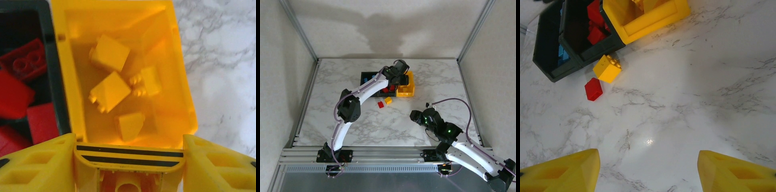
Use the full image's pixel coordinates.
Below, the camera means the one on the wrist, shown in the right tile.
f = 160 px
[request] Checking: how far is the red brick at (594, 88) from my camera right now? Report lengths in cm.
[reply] approximately 32.0 centimetres
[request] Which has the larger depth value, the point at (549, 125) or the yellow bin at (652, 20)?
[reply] the point at (549, 125)
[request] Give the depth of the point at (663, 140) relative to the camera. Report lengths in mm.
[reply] approximately 231 millimetres
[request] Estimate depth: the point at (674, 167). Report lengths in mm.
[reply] approximately 213 millimetres
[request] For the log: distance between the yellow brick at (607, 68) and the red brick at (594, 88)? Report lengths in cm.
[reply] approximately 6.0 centimetres
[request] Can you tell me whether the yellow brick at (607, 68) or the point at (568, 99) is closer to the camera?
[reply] the yellow brick at (607, 68)
